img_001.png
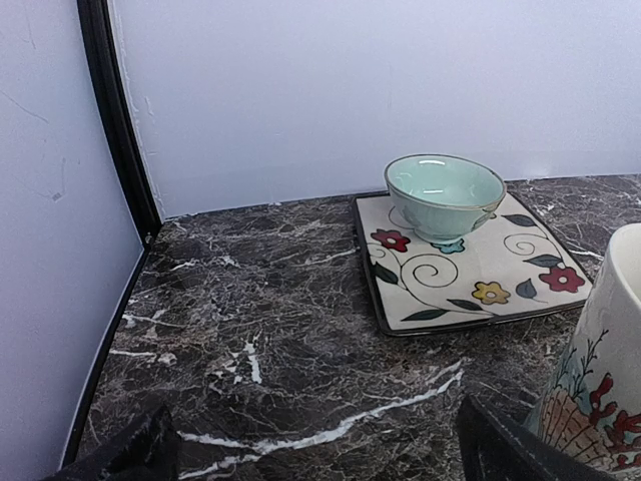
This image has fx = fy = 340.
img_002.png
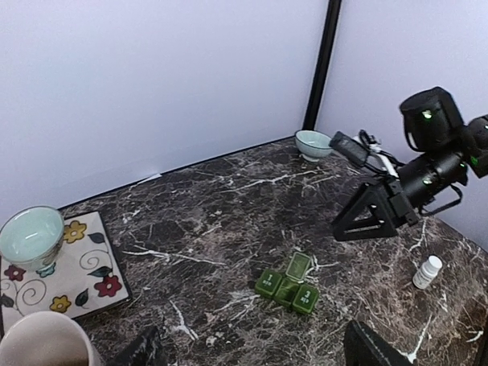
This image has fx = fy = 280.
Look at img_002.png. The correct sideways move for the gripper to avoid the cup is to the right.
